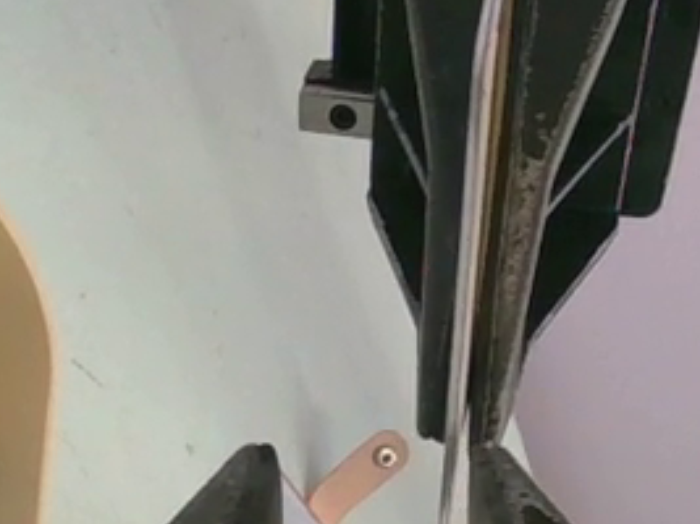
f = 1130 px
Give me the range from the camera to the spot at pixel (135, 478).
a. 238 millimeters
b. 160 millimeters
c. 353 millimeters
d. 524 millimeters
c
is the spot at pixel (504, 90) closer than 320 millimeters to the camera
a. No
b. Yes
b
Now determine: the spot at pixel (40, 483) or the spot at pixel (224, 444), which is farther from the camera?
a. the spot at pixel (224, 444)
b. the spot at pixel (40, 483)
a
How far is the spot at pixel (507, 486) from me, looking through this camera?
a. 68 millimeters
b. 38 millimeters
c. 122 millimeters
c
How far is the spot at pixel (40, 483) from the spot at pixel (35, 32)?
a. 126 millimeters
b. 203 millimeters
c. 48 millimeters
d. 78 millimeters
b
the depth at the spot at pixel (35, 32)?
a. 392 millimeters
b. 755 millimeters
a
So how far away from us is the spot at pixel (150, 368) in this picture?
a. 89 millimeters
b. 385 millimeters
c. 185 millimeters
b
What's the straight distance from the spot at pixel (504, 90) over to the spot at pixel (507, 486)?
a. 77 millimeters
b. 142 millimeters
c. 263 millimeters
a
